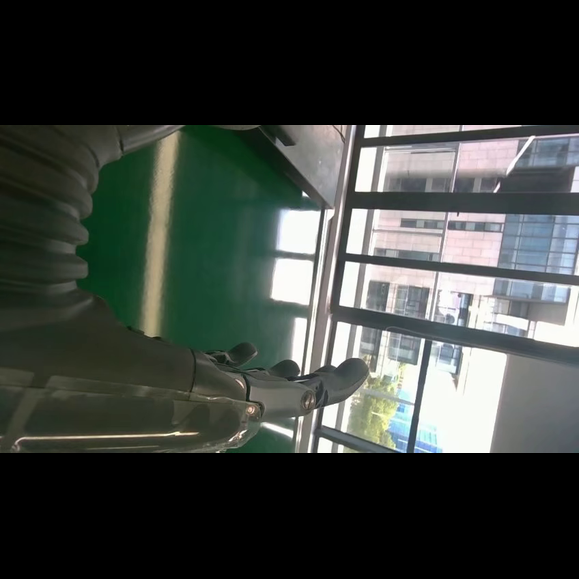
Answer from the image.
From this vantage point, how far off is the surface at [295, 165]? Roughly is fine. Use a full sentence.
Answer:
Seen from the camera, the surface at [295, 165] lies at a depth of 59 centimeters.
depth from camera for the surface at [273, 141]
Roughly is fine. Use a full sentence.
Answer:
The surface at [273, 141] is at a depth of 52 centimeters.
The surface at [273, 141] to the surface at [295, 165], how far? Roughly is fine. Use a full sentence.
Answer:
A straight line from the surface at [273, 141] to the surface at [295, 165] would be 9 centimeters long.
